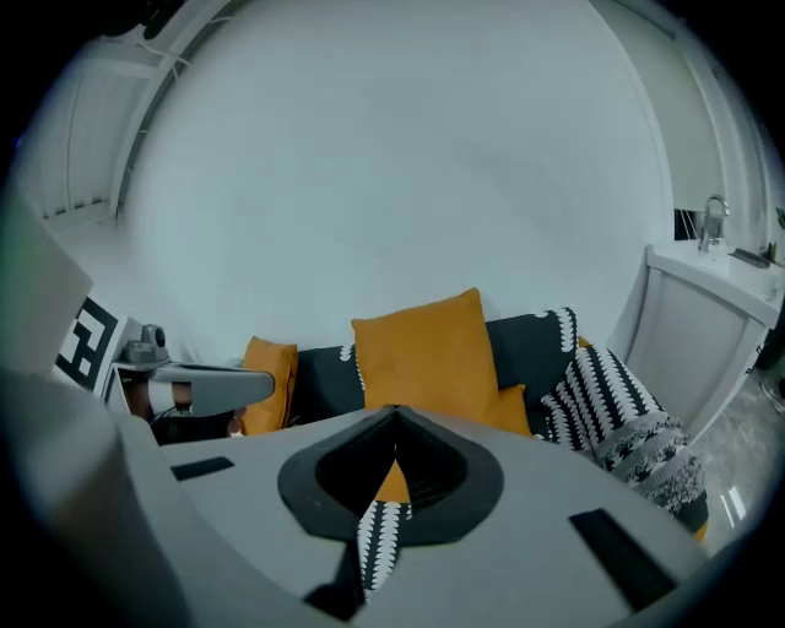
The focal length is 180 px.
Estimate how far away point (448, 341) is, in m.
0.425
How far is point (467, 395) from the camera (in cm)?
36.9
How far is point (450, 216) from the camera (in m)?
0.448
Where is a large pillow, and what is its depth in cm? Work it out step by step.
Pixel: (429, 357)
Opposite edges: (361, 372), (491, 351)
Size in pixels = sqrt((491 - 361)^2 + (372 - 351)^2) = 132 px
Real size: about 32.8 cm
Distance from the camera = focal length * real size / size in pixels = 180 * 32.8 / 132 = 44.7 cm
